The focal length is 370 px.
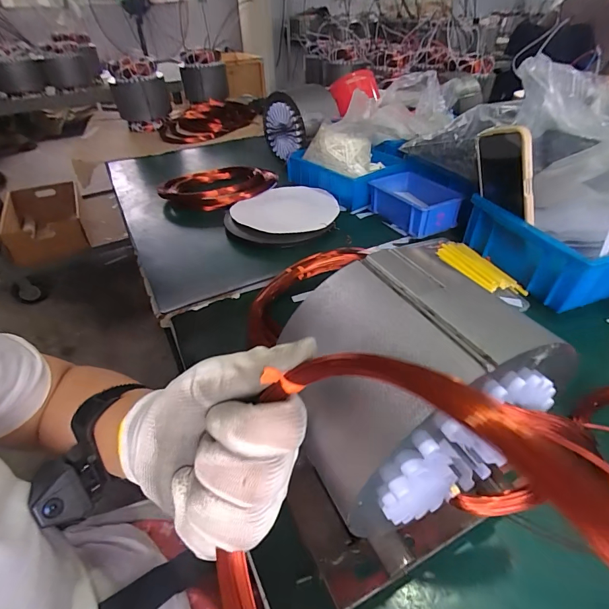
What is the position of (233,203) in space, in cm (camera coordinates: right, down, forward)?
(-13.6, -19.5, 71.1)

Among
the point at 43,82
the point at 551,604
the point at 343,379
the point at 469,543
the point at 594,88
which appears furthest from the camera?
the point at 43,82

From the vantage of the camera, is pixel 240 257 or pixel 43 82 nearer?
pixel 240 257

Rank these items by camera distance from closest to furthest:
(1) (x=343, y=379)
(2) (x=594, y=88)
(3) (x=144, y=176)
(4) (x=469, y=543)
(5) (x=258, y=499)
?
(5) (x=258, y=499) → (1) (x=343, y=379) → (4) (x=469, y=543) → (2) (x=594, y=88) → (3) (x=144, y=176)

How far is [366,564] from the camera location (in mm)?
251

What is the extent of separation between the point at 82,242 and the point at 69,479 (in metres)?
1.774

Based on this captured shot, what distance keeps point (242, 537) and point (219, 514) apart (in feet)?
0.044

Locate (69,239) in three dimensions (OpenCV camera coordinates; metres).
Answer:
(-1.081, -0.299, 1.698)

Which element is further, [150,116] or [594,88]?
[150,116]

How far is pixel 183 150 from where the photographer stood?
41.01 inches

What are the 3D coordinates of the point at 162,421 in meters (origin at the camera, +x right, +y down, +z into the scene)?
(-0.072, 0.059, 0.187)

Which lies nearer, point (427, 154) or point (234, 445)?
point (234, 445)

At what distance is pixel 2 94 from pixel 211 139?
0.937m

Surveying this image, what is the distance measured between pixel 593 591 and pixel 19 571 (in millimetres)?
357

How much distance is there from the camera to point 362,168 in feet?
2.336

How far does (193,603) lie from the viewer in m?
0.327

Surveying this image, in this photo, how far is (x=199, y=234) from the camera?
653 millimetres

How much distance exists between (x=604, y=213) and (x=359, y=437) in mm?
461

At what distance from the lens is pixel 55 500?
0.777 feet

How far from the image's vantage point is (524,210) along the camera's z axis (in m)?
0.479

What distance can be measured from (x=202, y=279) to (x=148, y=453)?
1.190 feet

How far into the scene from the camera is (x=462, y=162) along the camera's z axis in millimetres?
575

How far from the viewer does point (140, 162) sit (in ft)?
3.698
